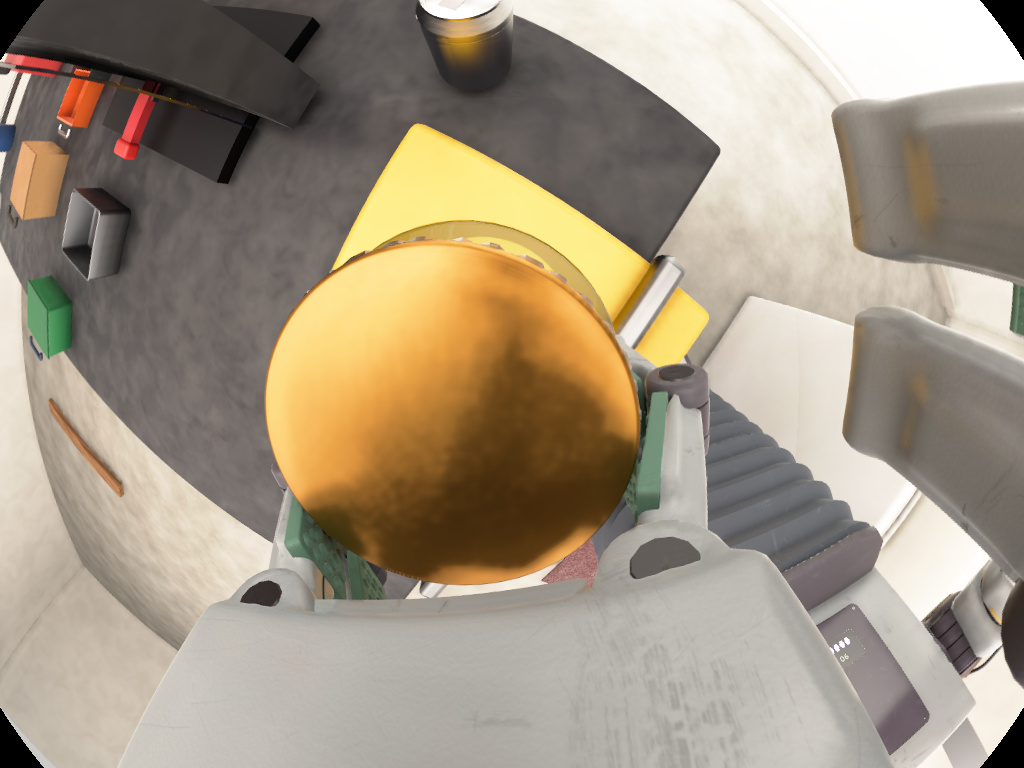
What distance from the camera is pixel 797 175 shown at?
3.338 ft

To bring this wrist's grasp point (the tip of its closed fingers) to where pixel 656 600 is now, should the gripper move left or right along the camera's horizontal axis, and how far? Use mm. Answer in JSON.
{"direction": "right", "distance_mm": 19}

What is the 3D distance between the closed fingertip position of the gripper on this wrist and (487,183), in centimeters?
20.8

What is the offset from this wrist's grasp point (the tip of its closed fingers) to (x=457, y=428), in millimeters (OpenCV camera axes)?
(-3, -13, -71)

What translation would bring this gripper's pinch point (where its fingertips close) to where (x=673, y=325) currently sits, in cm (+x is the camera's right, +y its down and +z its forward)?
(14.2, -6.9, 15.8)

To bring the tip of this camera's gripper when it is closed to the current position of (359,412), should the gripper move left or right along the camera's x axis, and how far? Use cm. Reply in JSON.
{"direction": "left", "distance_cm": 1.9}

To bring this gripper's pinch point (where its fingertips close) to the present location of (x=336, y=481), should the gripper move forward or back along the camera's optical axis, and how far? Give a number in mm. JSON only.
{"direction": "back", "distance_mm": 67}

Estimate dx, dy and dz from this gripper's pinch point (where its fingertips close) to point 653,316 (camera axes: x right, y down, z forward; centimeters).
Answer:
(11.4, -7.2, 13.6)

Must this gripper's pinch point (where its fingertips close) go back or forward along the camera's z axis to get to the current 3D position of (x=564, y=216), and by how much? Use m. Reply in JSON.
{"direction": "forward", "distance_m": 0.128}

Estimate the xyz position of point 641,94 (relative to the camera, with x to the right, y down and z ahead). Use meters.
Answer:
(0.121, -0.271, 0.251)

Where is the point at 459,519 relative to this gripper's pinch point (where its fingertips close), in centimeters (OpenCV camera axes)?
(-0.4, 0.5, -6.5)

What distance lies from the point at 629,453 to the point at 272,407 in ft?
0.206

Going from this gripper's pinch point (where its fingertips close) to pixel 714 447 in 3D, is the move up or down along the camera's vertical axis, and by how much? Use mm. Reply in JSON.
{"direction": "down", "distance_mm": 68}

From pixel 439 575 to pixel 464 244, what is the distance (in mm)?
63

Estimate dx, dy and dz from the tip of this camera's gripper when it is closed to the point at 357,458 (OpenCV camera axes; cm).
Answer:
(-2.1, -0.7, -6.9)

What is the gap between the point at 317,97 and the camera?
24.4cm

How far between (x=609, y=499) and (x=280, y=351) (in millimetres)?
62

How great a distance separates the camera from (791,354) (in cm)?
88.2

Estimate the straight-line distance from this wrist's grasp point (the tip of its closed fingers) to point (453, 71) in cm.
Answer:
27.9

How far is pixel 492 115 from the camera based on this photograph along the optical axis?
0.262 m
